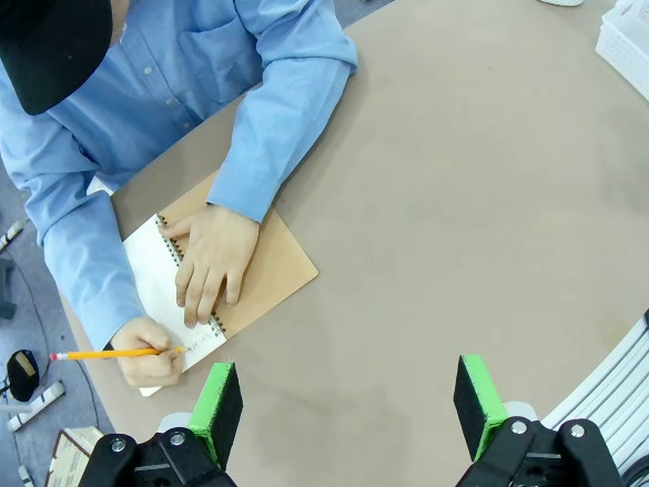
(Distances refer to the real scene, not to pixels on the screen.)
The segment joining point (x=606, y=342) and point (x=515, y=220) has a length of 189mm.
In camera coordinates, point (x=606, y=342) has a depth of 383mm.
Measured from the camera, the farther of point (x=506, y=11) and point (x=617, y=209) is point (x=506, y=11).
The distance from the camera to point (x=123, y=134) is 533mm.
